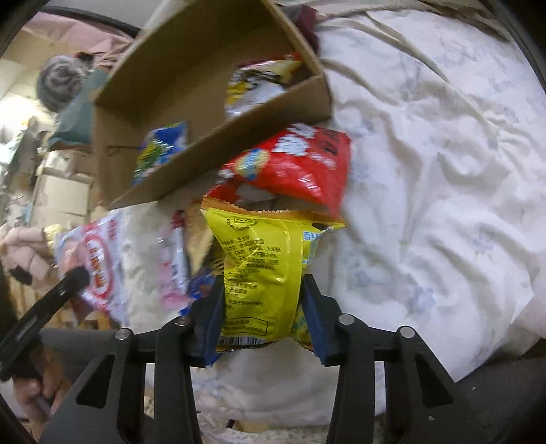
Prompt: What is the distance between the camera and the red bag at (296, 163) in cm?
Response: 12.2 centimetres

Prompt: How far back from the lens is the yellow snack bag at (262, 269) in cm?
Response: 10.1 centimetres

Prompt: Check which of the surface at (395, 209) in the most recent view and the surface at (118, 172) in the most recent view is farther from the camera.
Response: The surface at (118, 172) in the most recent view

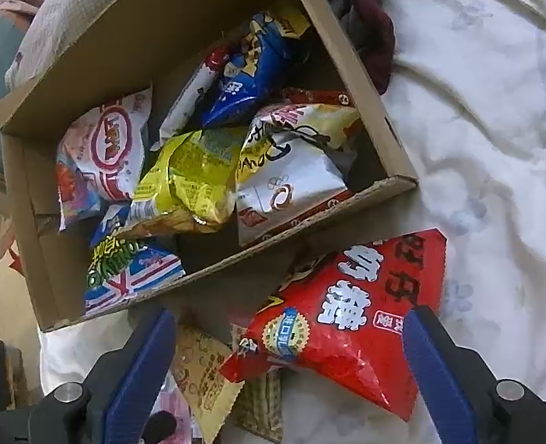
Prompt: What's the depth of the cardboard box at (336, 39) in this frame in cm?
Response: 17.9 centimetres

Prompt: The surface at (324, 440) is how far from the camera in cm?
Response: 20.7 centimetres

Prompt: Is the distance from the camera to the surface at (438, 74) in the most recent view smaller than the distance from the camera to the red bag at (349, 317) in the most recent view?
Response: No

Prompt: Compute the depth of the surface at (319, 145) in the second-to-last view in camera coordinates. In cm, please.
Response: 13.6 centimetres

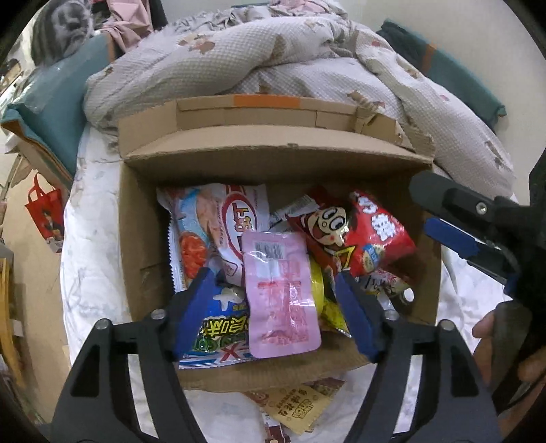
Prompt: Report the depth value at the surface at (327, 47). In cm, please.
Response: 38.7 centimetres

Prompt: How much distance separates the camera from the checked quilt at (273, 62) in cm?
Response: 32.2 centimetres

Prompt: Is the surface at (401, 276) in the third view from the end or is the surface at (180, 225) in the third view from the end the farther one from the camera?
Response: The surface at (180, 225) in the third view from the end

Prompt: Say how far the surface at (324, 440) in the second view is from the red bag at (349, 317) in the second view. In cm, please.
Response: 9.9 centimetres

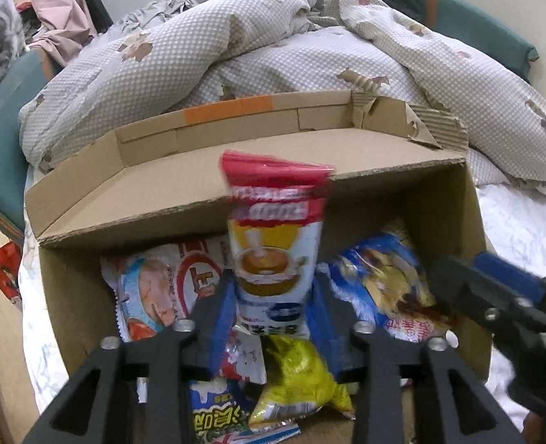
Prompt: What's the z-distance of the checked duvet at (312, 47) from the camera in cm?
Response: 32.1 centimetres

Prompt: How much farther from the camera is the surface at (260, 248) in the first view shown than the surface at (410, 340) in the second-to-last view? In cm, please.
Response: 4.7 centimetres

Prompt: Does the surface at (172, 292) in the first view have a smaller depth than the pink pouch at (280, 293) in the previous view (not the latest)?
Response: No

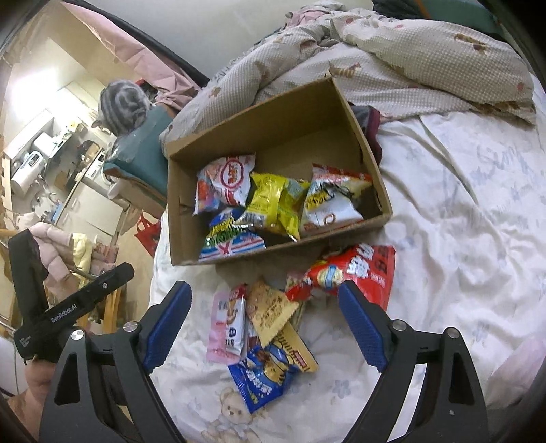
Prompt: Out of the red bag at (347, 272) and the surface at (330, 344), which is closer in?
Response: The red bag at (347, 272)

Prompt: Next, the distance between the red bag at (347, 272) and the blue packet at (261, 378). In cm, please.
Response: 15.6 centimetres

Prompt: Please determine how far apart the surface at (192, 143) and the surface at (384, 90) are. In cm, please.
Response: 38.0 centimetres

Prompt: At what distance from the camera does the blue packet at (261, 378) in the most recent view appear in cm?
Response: 19.6 centimetres

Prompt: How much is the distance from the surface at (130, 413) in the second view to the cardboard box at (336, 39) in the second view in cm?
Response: 17.8 centimetres

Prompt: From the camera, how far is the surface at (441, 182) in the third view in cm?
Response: 7.3 centimetres

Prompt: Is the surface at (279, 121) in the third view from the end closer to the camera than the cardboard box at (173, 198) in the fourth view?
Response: No

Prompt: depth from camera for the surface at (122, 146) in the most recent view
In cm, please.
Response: 52.3 centimetres

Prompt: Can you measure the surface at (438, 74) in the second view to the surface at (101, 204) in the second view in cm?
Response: 26.4 centimetres

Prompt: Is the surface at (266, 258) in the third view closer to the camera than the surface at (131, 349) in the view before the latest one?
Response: No

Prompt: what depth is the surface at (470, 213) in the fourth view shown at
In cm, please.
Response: 13.6 centimetres

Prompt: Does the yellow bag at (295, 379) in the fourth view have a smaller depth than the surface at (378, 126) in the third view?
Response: Yes

